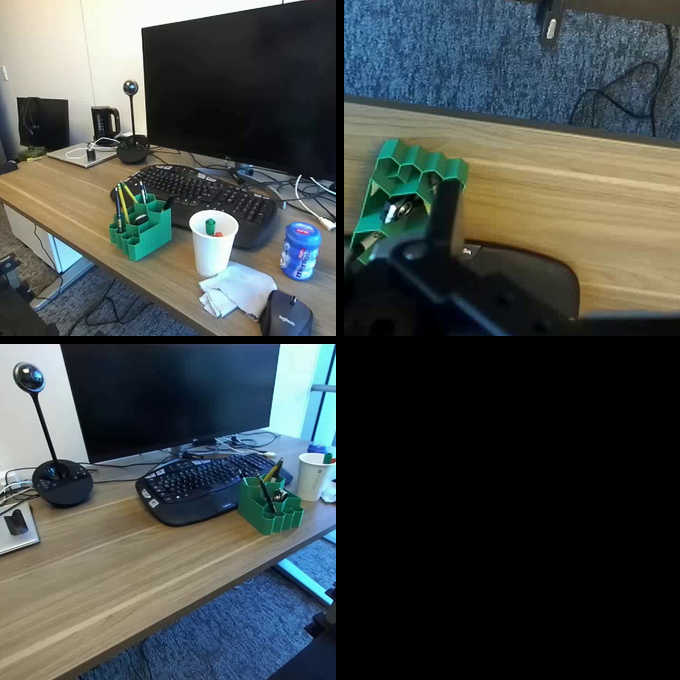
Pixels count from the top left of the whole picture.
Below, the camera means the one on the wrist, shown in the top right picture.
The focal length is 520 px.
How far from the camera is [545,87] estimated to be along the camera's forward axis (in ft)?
4.378

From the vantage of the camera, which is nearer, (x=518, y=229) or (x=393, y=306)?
(x=393, y=306)

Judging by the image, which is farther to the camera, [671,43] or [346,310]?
[671,43]

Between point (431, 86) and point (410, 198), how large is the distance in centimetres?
81.5

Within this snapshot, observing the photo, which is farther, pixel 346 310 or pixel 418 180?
pixel 418 180

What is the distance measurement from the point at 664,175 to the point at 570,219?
0.415ft

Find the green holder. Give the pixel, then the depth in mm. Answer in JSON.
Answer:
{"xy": [387, 180], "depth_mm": 578}

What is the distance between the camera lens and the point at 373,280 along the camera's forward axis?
112mm

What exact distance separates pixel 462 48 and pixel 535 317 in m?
1.260

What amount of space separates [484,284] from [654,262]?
2.057 ft

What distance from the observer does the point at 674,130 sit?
1381 mm

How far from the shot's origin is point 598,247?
2.217 ft

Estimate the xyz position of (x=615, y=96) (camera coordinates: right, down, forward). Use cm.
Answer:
(26.4, -18.5, 133.5)

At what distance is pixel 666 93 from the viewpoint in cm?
132.2

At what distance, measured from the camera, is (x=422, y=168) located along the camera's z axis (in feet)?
1.908

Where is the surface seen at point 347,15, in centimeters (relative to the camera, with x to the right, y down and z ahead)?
(-40.6, -37.7, 127.7)

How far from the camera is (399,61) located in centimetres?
132.9

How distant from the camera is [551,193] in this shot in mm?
635
